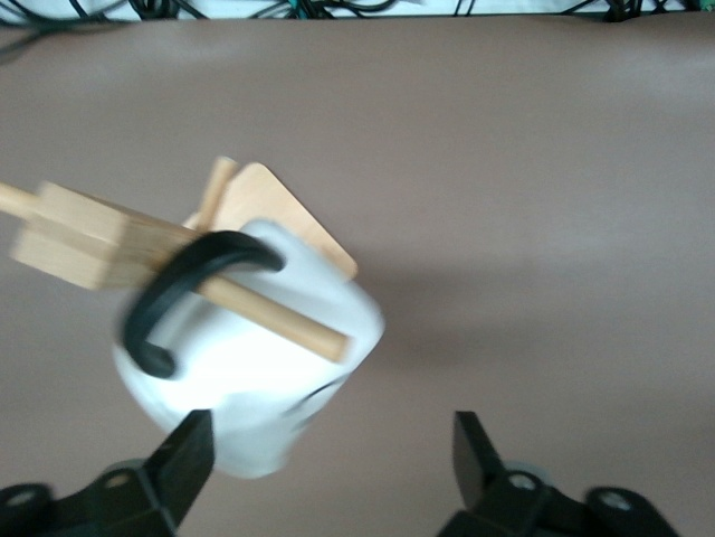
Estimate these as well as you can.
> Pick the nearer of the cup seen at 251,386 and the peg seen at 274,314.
The peg.
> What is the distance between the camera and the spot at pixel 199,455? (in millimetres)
About 139 mm.
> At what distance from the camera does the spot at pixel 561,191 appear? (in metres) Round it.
About 0.49 m.
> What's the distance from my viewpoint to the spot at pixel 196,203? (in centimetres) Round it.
About 46 cm.
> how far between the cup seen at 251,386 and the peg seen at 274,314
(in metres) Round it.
About 0.05 m.
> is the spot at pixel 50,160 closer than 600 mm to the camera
Yes.
